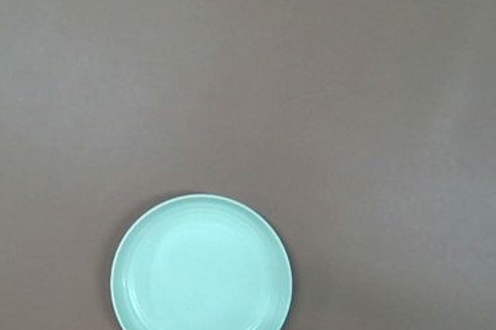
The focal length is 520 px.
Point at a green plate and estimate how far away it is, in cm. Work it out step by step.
Position in the image: (202, 273)
Opposite edges: (110, 284), (291, 284)
Size in pixels = 291 − 110 = 181 px
Actual size ≈ 19.9 cm
Depth = focal length × actual size ÷ size in pixels = 520 × 19.9 ÷ 181 = 57.2 cm
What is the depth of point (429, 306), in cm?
59.2
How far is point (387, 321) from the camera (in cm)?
59.3
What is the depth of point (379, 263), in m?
0.59
